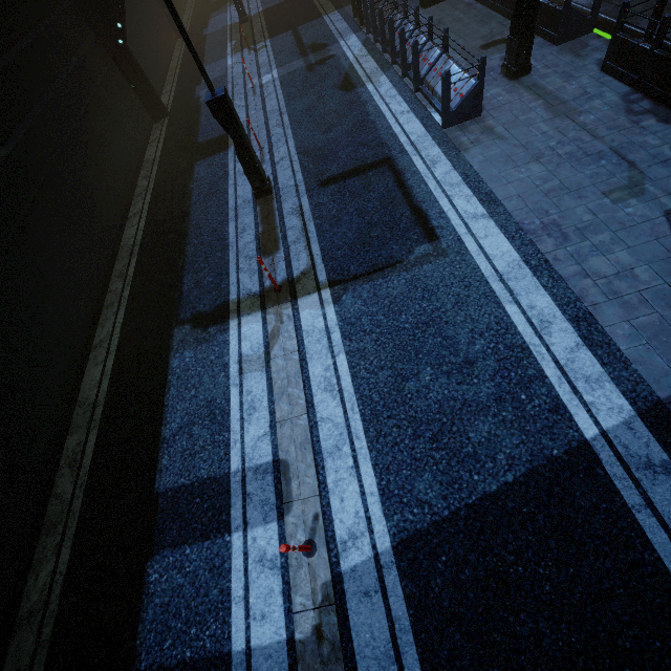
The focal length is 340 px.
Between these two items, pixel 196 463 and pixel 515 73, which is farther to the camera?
pixel 515 73

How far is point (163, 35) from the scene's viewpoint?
19.6m

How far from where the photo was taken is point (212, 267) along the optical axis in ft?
27.0

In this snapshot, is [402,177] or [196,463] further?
[402,177]

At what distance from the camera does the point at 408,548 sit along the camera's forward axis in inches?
167

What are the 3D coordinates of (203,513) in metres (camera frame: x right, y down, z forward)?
(-2.01, 2.72, 5.13)

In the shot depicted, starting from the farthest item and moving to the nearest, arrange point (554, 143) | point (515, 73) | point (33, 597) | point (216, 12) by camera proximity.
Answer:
point (216, 12), point (515, 73), point (554, 143), point (33, 597)

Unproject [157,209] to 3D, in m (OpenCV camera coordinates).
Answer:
(-5.55, -3.95, 10.48)

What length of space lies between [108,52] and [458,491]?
58.7 feet

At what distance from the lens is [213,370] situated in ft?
21.5

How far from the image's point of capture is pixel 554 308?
5.40 meters

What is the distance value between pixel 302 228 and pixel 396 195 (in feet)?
7.72

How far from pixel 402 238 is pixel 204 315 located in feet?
15.1

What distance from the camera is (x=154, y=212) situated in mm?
10430

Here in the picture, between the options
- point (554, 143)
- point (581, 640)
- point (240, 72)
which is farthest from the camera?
point (240, 72)

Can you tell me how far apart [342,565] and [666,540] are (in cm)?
367

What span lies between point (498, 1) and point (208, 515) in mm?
17040

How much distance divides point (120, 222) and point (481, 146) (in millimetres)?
10701

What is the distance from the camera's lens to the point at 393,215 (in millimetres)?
7531

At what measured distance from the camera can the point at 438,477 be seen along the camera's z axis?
4559 millimetres

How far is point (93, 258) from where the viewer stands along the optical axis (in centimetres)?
897

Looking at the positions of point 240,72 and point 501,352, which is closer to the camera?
point 501,352

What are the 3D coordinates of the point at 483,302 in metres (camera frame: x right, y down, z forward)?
(2.56, -0.57, 5.79)
